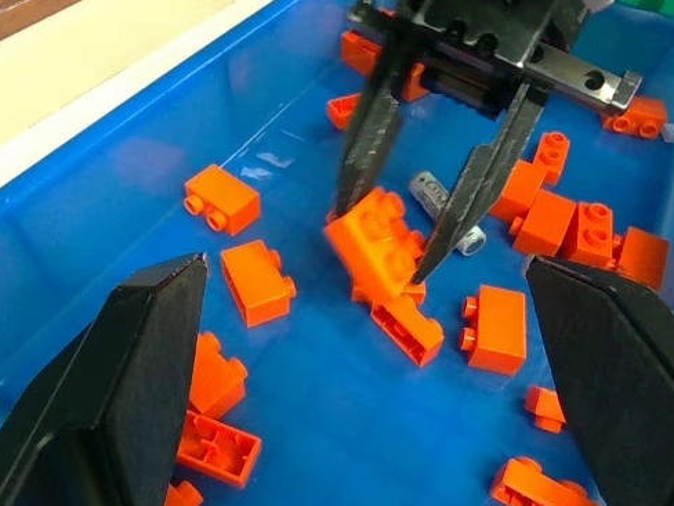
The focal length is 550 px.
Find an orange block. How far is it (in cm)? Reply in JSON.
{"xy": [261, 292], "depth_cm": 21.5}
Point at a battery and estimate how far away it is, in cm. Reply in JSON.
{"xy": [427, 188], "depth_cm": 25.6}
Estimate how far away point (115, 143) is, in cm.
21.1
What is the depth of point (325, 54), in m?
0.33
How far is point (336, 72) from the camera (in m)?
0.34
